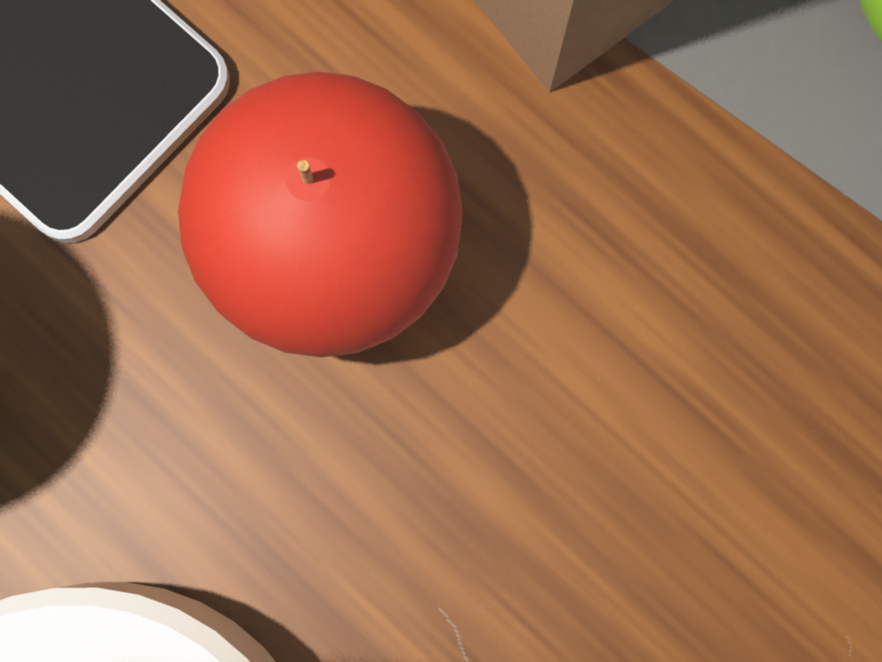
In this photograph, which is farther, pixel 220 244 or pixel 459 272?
pixel 459 272

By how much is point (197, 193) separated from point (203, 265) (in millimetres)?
17

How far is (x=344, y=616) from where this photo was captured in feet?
1.039

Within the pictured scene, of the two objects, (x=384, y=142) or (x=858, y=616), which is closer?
(x=384, y=142)

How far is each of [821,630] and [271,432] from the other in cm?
15.7

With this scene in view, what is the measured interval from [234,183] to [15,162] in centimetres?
9.2

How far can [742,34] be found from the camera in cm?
34.3

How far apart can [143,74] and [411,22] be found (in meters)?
0.078

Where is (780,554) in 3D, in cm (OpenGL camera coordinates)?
(9.2, -6.0, -32.0)

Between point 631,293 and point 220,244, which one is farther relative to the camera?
point 631,293

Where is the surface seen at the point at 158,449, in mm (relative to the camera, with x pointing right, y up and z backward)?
(-77, -32, -324)

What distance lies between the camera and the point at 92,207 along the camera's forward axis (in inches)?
12.83

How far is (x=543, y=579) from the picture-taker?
318 mm

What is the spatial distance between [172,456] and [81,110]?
100 mm

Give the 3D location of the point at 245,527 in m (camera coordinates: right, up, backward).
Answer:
(-0.053, -0.053, -0.320)

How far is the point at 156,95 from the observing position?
331 mm

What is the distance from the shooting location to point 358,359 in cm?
32.8

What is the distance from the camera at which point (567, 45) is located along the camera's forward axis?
31.1cm

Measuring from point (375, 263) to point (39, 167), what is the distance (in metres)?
0.115

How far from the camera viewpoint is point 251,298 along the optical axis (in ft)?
0.905

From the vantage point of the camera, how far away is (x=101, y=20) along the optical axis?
0.335 meters
